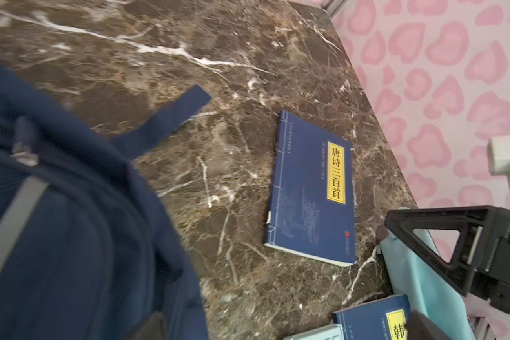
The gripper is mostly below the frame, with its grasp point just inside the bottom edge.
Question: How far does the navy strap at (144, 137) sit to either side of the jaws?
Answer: Close to 13.6 centimeters to the left.

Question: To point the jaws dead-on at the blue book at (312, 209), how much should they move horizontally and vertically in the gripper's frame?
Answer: The sideways and vertical offset from the gripper's axis to the blue book at (312, 209) is 4.2 centimeters to the right and 10.7 centimeters down.

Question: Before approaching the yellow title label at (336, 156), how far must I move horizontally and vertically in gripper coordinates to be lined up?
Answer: Move 8.8 centimeters to the right and 7.1 centimeters down.

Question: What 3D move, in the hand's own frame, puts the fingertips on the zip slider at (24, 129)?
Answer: The TCP reaches the zip slider at (24, 129) after a tool-frame translation of 16.7 centimeters to the left, 3.7 centimeters up and 10.8 centimeters forward.

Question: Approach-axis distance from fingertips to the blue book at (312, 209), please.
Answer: That'd be 23.6 centimeters.

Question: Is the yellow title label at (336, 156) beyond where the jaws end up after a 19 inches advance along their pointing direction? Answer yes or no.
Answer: No.

